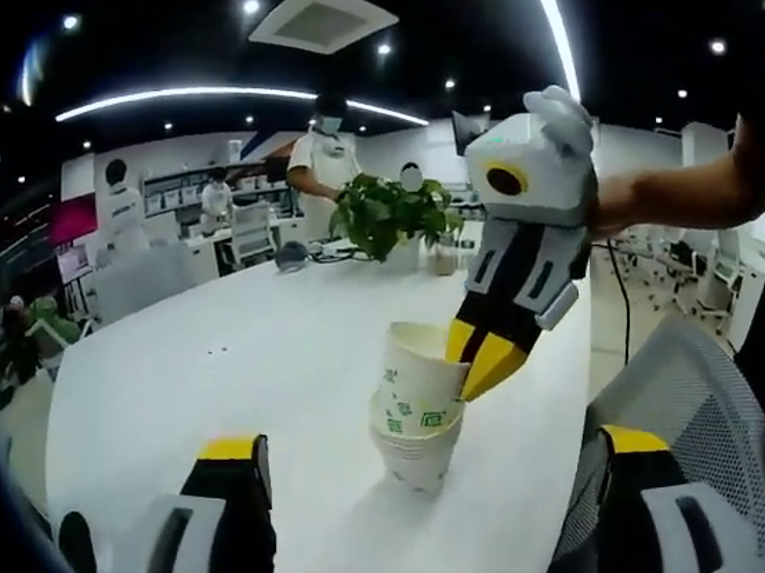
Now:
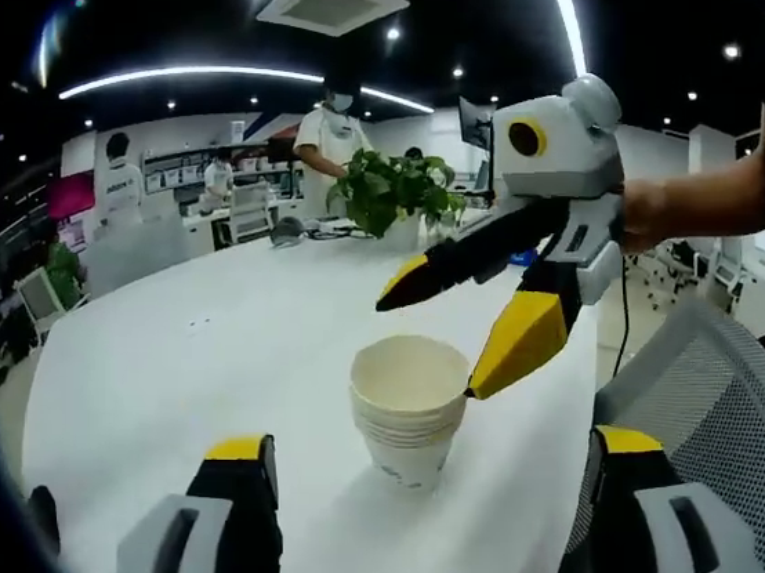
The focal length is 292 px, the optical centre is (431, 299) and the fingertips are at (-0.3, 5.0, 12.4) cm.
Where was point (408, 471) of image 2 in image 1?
[412, 477]
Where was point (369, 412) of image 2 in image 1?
[380, 427]
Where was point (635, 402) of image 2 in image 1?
[623, 411]
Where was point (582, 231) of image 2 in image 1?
[546, 272]
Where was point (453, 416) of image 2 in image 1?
[453, 427]
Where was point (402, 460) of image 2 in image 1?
[407, 467]
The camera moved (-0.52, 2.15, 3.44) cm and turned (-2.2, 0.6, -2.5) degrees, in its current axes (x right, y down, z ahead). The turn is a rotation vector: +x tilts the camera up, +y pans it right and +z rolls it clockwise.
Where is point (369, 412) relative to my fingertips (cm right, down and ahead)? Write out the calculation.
Match in image 1: (380, 427)
Lens distortion: small
Corrected for the turn = (380, 427) rotated by (2.2, -0.6, 2.5) degrees = (372, 412)
Parallax in x = 372 - 369 = 3 px, too small to triangulate
Estimated depth ~ 15.0 cm
Right of the camera ~ -3.4 cm
Down from the camera ~ 6.2 cm
From the fingertips = (right, down, depth) - fingertips = (-3.4, 6.2, 15.0) - (-0.3, 5.0, 12.4) = (-3.1, 1.2, 2.6) cm
Between the fingers? no
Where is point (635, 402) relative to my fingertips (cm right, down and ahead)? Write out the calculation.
Match in image 1: (623, 411)
Lens distortion: too large to triangulate
Estimated depth ~ 25.0 cm
Right of the camera ~ 22.7 cm
Down from the camera ~ 11.5 cm
From the fingertips = (right, down, depth) - fingertips = (22.7, 11.5, 25.0) - (-0.3, 5.0, 12.4) = (23.0, 6.5, 12.6) cm
Between the fingers? no
